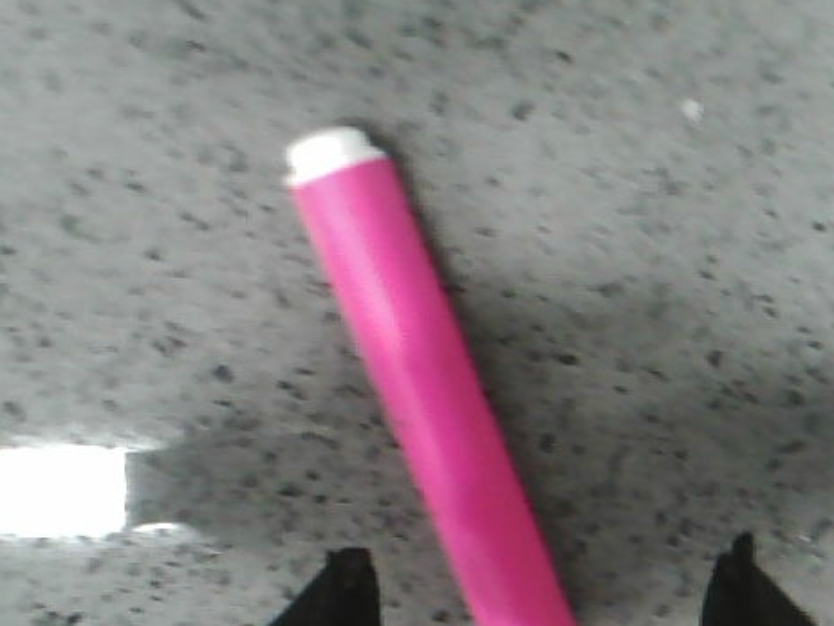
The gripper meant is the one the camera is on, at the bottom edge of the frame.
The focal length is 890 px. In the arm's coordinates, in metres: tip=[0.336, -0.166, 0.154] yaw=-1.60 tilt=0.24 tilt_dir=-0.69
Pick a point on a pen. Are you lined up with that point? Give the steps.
Pen: at (343, 183)
Going straight down, the gripper lands at: (517, 543)
Error right in the image ≈ -0.028 m
Error up in the image ≈ 0.055 m
Image right, in the arm's axes = (cos(yaw), sin(yaw)) = (cos(-1.60), sin(-1.60)) = (-0.029, -1.000)
Image up, in the arm's axes = (-sin(yaw), cos(yaw)) = (1.000, -0.029)
Move = error right × image right + error up × image up = -0.028 × (-0.029, -1.000) + 0.055 × (1.000, -0.029) = (0.056, 0.026) m
Goal = tip + move = (0.336, -0.166) + (0.056, 0.026) = (0.392, -0.140) m
Length of the move = √(0.056² + 0.026²) = 0.062 m
Lined up (within 0.02 m)? 0.062 ≥ 0.02, so no
